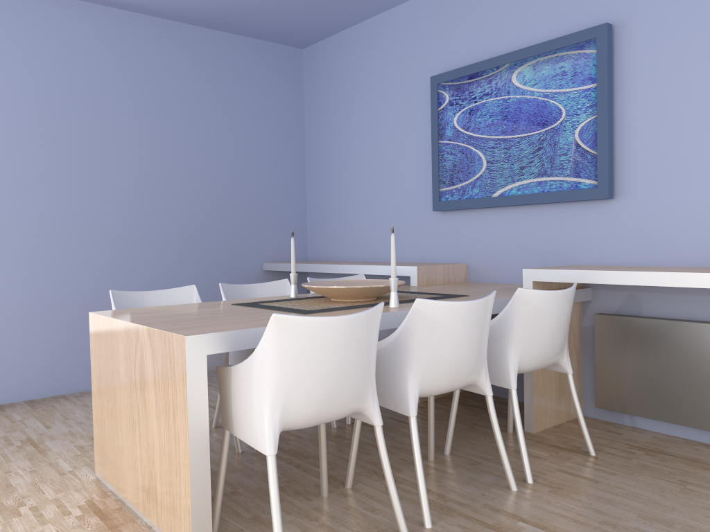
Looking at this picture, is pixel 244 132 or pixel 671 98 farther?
pixel 244 132

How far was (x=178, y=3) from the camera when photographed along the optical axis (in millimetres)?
4315

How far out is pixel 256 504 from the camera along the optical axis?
92.6 inches

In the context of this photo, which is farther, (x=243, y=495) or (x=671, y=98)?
(x=671, y=98)

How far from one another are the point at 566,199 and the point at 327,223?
2.30 metres

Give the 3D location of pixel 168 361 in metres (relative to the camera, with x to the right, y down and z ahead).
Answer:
(-0.61, 0.31, 2.00)

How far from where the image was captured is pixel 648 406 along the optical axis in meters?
3.06

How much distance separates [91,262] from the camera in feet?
14.1

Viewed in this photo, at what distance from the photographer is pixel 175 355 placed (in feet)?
6.39

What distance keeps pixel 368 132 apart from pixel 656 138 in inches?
87.8

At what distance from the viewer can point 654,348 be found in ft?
9.94

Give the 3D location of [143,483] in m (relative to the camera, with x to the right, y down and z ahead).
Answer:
(-0.76, 0.78, 2.22)

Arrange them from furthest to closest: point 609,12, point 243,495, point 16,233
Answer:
1. point 16,233
2. point 609,12
3. point 243,495

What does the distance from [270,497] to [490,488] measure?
104 cm

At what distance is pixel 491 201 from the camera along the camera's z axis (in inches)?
148

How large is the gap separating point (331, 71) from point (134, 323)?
11.2ft

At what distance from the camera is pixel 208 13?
451cm

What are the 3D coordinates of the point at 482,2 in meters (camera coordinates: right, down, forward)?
(0.80, -1.65, 3.85)

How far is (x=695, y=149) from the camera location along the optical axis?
9.57ft

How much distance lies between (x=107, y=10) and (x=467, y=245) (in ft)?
9.87

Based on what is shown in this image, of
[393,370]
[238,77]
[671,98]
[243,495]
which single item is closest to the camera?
[393,370]

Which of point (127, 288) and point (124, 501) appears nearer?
point (124, 501)

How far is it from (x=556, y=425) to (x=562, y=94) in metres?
1.79
